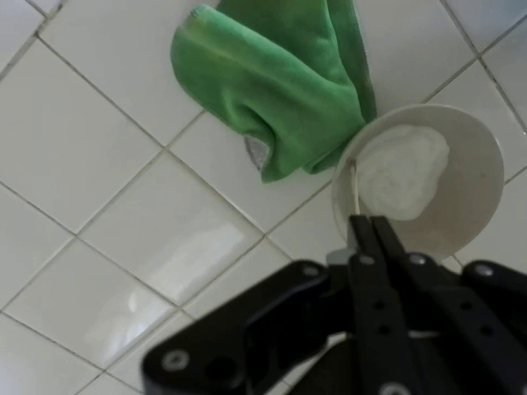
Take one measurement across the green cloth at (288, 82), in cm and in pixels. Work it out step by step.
Physical size ≈ 12.7 cm
Endpoints: (197, 101), (367, 66)
Size in pixels = √((367 - 197)² + (101 - 66)²) = 174 px
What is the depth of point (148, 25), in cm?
27.6
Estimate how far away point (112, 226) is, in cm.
34.0
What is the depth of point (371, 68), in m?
0.303
